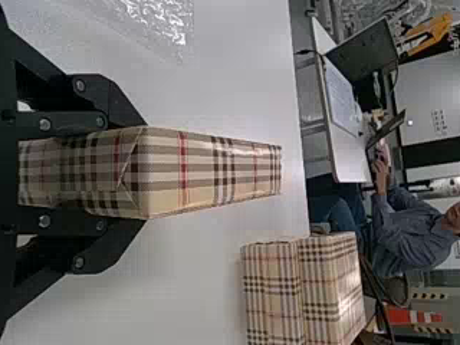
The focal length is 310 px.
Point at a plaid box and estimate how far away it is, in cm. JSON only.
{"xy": [302, 276], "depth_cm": 28.3}
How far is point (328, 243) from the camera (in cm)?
27.9
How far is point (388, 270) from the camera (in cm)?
166.2
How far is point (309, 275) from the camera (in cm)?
28.0
